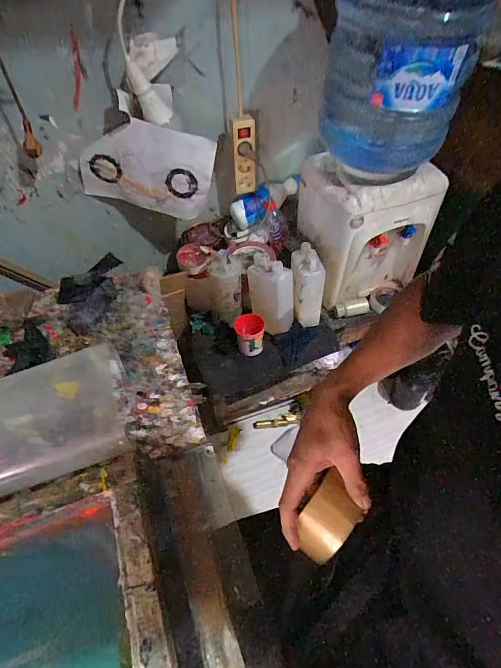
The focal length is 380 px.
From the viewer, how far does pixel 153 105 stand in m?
0.771

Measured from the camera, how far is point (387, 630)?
1.247ft

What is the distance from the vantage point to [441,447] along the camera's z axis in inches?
17.04

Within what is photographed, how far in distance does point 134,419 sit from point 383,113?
67.1cm

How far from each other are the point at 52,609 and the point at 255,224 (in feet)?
2.936

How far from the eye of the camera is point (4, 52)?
0.615 m

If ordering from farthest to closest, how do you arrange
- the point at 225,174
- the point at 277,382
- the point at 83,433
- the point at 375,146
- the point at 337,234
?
the point at 277,382
the point at 225,174
the point at 337,234
the point at 375,146
the point at 83,433

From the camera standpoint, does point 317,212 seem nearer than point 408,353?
No

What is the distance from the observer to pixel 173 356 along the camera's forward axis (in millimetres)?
605

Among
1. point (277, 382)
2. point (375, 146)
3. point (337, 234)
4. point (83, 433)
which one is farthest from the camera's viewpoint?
point (277, 382)

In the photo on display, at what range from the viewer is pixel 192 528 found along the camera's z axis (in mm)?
460

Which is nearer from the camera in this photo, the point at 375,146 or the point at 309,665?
the point at 309,665

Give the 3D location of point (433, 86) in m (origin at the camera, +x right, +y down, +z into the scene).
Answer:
(0.309, -0.418, 0.638)

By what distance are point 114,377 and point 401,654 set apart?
479mm

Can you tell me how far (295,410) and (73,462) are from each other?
82.1 centimetres

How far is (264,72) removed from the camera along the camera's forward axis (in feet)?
3.016

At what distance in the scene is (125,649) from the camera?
38.0 cm

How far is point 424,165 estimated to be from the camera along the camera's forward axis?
80.2 cm

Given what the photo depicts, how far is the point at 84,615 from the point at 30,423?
0.837ft

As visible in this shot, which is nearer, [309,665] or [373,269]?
[309,665]

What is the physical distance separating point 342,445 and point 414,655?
20.6 cm

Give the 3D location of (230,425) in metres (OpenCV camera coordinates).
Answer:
(-0.061, 0.282, 1.168)

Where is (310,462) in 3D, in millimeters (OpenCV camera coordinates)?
(62, 134, 393)
